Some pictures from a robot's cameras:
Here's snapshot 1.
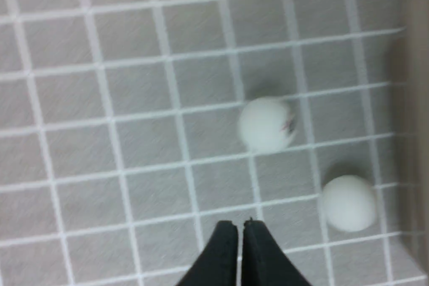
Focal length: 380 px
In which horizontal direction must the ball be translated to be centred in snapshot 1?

Left

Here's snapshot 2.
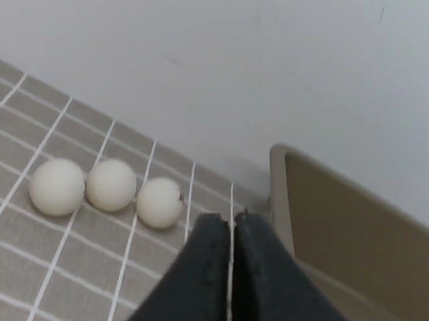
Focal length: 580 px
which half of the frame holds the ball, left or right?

Left

